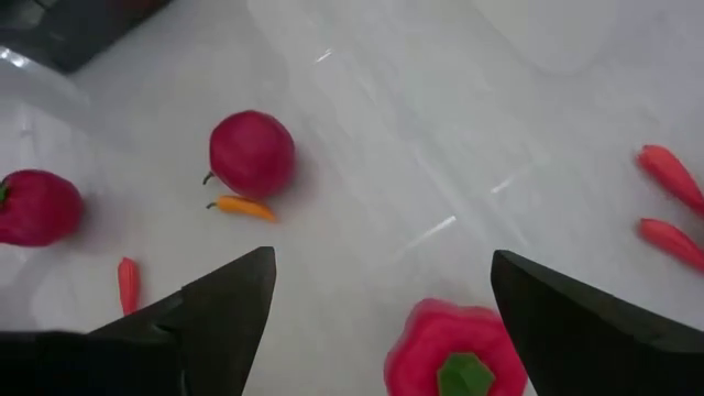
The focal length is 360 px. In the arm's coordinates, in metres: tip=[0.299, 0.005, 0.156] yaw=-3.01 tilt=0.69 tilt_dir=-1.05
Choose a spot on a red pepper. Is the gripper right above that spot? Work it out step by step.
Red pepper: at (448, 329)
Spot straight below the gripper: (435, 283)
Gap right in the picture: about 0.012 m
Gap up in the picture: about -0.027 m
Picture right, in the arm's axes = (cos(yaw), sin(yaw)) = (cos(-3.01), sin(-3.01)) = (-0.991, -0.131)
Picture up, in the arm's axes = (-sin(yaw), cos(yaw)) = (0.131, -0.991)
Move = gap right * picture right + gap up * picture up = 0.012 * (-0.991, -0.131) + (-0.027) * (0.131, -0.991) = (-0.015, 0.025) m
Target = tip + move = (0.299, 0.005) + (-0.015, 0.025) = (0.284, 0.030) m
Length of the move = sqrt((-0.015)^2 + 0.025^2) = 0.029 m
Lined up (within 0.02 m)? 0.029 >= 0.02, so no
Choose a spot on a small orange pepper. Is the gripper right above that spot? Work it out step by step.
Small orange pepper: at (231, 204)
Spot straight below the gripper: (435, 283)
Gap right in the picture: about -0.162 m
Gap up in the picture: about 0.065 m
Picture right, in the arm's axes = (cos(yaw), sin(yaw)) = (cos(-3.01), sin(-3.01)) = (-0.991, -0.131)
Picture up, in the arm's axes = (-sin(yaw), cos(yaw)) = (0.131, -0.991)
Move = gap right * picture right + gap up * picture up = -0.162 * (-0.991, -0.131) + 0.065 * (0.131, -0.991) = (0.169, -0.043) m
Target = tip + move = (0.299, 0.005) + (0.169, -0.043) = (0.468, -0.038) m
Length of the move = sqrt(0.169^2 + (-0.043)^2) = 0.174 m
Lined up (within 0.02 m)? 0.174 >= 0.02, so no
